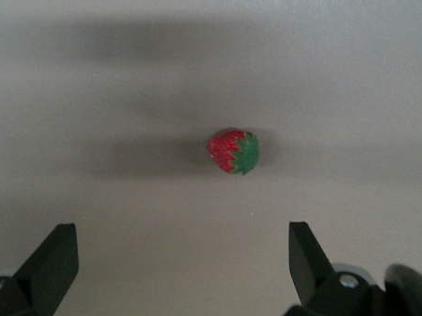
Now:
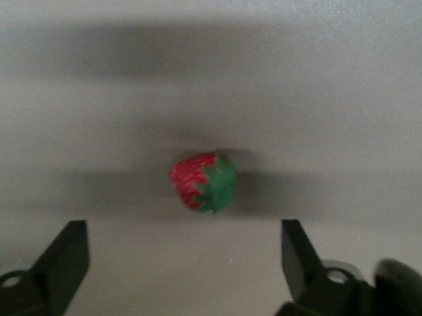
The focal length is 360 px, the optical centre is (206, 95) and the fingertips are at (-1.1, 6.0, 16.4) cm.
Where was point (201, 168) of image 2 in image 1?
[235, 141]
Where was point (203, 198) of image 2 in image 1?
[236, 163]
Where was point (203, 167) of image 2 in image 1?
[236, 140]
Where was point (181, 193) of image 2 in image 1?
[218, 159]
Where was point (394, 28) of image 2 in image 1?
[394, 23]
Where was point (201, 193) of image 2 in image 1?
[235, 159]
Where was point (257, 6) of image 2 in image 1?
[265, 3]
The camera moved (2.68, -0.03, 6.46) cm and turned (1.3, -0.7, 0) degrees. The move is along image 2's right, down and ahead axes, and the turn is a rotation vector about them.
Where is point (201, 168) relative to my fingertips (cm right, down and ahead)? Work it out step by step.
Match in image 1: (235, 141)
Lens distortion: small
With the camera's turn undone = (235, 141) rotated by (-1.3, 0.7, 0) degrees = (240, 149)
Shift in x = 240 - 201 = 39 px
Pixels from centre = 240 - 206 = 34 px
Depth = (focal length * move right - pixels from centre * move ahead) / shift = (360 * 2.68 - 34 * 6.46) / 39 = (964.8 - 219.64) / 39 = 745.16 / 39 = 19.1 cm
Right of the camera = (x - centre x) * depth / focal length = (201 - 206) * 19.1 / 360 = -0.3 cm
Down from the camera = (y - centre y) * depth / focal length = (168 - 95) * 19.1 / 360 = 3.9 cm
Offset = (right, down, depth) - fingertips = (-0.3, 3.9, 19.1) - (-1.1, 6.0, 16.4) = (0.8, -2.1, 2.7) cm
Between the fingers? no
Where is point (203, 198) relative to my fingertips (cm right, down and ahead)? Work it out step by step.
Match in image 1: (236, 163)
Lens distortion: small
With the camera's turn undone = (236, 163) rotated by (-1.3, 0.7, 0) degrees = (241, 172)
Shift in x = 241 - 203 = 38 px
Pixels from centre = 241 - 206 = 35 px
Depth = (focal length * move right - pixels from centre * move ahead) / shift = (360 * 2.68 - 35 * 6.46) / 38 = (964.8 - 226.1) / 38 = 738.7 / 38 = 19.4 cm
Right of the camera = (x - centre x) * depth / focal length = (203 - 206) * 19.4 / 360 = -0.2 cm
Down from the camera = (y - centre y) * depth / focal length = (198 - 95) * 19.4 / 360 = 5.6 cm
Offset = (right, down, depth) - fingertips = (-0.2, 5.6, 19.4) - (-1.1, 6.0, 16.4) = (0.9, -0.4, 3.0) cm
Between the fingers? no
